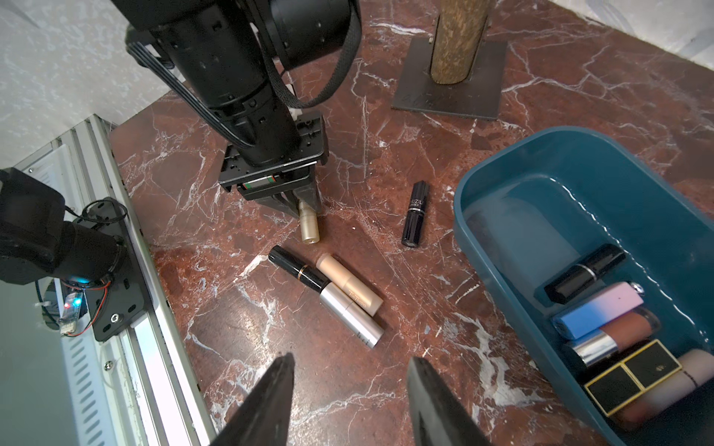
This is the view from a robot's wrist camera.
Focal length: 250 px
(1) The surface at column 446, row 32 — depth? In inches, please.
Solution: Roughly 12.2 inches
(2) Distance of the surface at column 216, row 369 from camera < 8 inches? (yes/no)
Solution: No
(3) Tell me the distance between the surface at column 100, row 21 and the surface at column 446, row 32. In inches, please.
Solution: Roughly 21.7 inches
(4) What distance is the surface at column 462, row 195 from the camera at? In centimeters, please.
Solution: Roughly 25.4 centimeters
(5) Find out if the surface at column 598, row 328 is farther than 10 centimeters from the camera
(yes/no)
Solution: Yes
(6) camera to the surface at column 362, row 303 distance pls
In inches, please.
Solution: Roughly 10.5 inches
